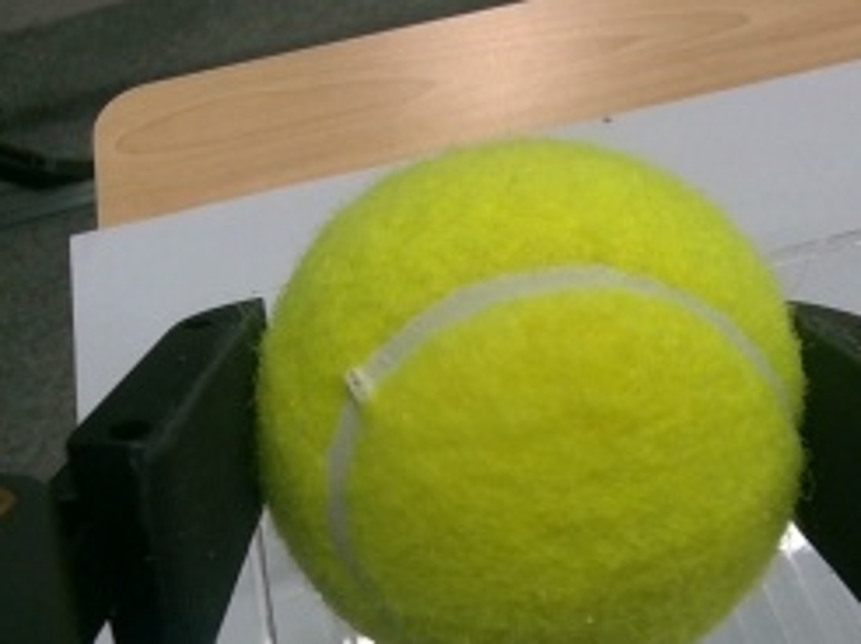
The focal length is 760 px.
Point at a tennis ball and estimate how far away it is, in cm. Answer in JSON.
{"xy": [530, 393], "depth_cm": 7.9}
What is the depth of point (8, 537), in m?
0.069
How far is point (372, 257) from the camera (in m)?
0.086
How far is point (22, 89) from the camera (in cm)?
125.1
